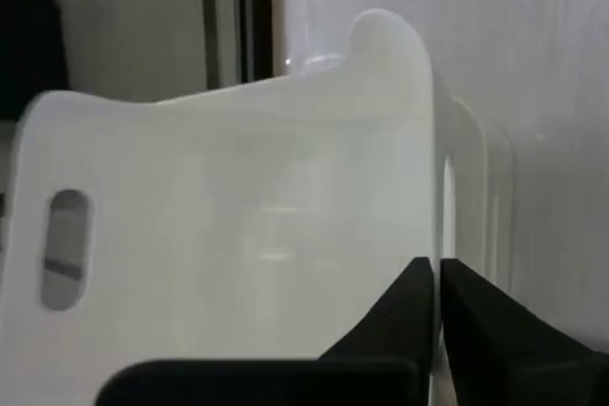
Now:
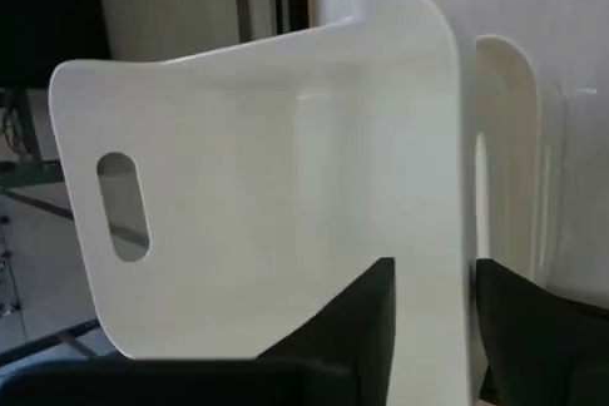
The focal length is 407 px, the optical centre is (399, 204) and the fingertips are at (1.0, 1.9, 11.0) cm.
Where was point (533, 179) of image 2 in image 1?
[485, 220]
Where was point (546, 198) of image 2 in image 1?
[499, 237]
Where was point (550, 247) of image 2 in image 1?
[502, 283]
